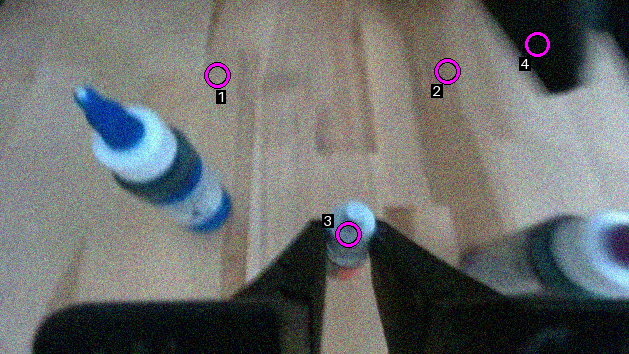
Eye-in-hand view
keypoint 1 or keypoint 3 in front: Keypoint 3
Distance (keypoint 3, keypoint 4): 0.077 metres
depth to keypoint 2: 0.254 metres
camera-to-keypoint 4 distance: 0.091 metres
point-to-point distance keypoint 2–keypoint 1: 0.184 metres
